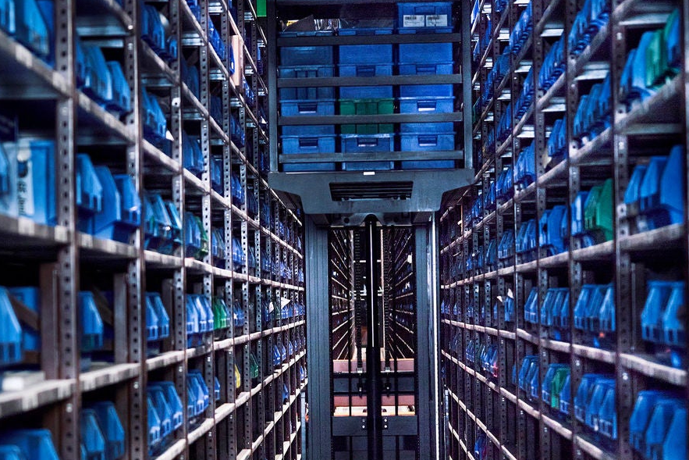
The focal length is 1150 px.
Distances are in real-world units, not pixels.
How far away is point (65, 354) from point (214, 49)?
290cm

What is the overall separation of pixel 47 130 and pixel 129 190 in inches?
12.6

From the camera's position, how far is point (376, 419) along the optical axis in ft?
28.1

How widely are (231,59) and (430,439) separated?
141 inches

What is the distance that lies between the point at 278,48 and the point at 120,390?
3.77 meters

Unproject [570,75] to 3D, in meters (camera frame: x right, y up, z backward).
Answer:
(0.90, 0.61, -4.59)

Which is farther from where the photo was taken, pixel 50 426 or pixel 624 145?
pixel 624 145

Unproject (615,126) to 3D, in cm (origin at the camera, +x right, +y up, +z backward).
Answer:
(90, 34, -384)

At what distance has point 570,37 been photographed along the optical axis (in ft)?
15.0

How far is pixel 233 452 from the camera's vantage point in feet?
20.4

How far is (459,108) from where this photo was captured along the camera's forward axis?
7230 mm

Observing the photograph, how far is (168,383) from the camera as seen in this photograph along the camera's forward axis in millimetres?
4356

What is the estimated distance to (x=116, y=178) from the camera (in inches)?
145

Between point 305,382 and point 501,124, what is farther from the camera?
point 305,382

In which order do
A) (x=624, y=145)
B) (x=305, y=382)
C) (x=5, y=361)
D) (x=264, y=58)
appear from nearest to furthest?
(x=5, y=361)
(x=624, y=145)
(x=264, y=58)
(x=305, y=382)

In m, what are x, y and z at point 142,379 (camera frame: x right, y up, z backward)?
(-0.65, -0.48, -3.69)

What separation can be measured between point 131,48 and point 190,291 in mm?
2176

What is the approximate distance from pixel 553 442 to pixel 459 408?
18.2ft

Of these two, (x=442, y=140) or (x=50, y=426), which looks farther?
(x=442, y=140)

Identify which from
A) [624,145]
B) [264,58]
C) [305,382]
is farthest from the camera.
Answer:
[305,382]

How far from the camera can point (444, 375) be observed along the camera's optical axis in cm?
1184

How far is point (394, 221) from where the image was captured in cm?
899

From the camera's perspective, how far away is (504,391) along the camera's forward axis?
6.87 metres
